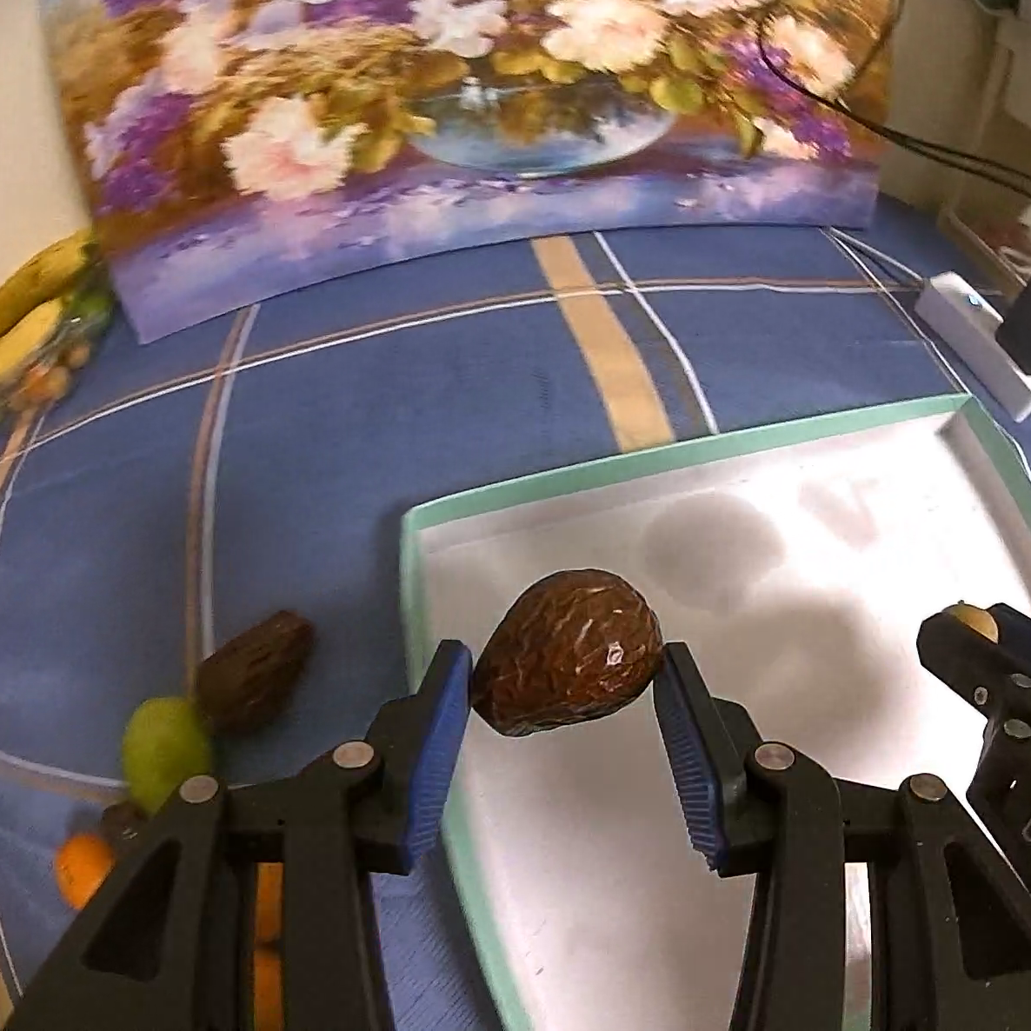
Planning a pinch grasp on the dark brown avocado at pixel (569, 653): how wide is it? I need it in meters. Around 0.040 m
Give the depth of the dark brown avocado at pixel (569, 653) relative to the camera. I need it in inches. Around 4.0 in
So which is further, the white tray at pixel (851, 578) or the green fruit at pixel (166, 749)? The white tray
